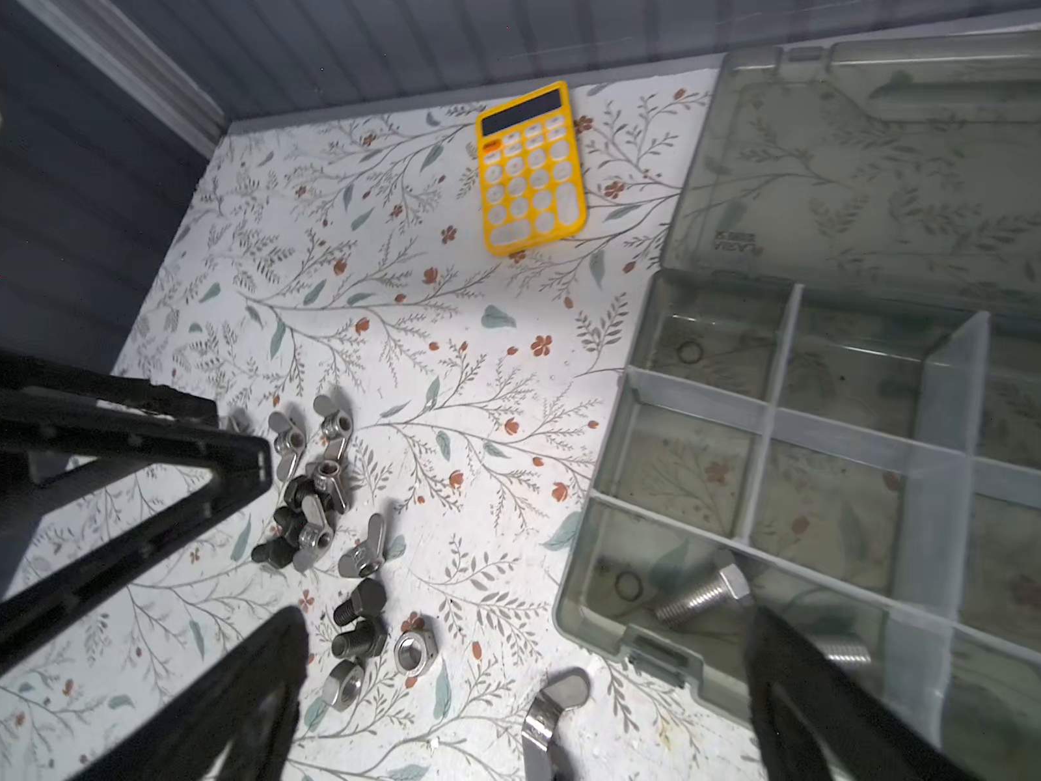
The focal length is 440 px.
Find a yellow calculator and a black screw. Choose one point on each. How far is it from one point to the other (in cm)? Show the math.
Yellow calculator: pixel (529, 150), depth ~ 37.1 cm
Black screw: pixel (364, 641), depth ~ 28.5 cm
Gap across the image ~ 35.7 cm
Depth gap = 37.1 - 28.5 = 8.6 cm
Straight-line distance = sqrt(gap across the image**2 + depth gap**2) = sqrt(35.7**2 + 8.6**2) = 36.7 cm
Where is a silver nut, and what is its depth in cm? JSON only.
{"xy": [342, 687], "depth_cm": 27.3}
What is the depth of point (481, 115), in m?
0.399
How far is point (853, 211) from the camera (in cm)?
28.1
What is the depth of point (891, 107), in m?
0.294
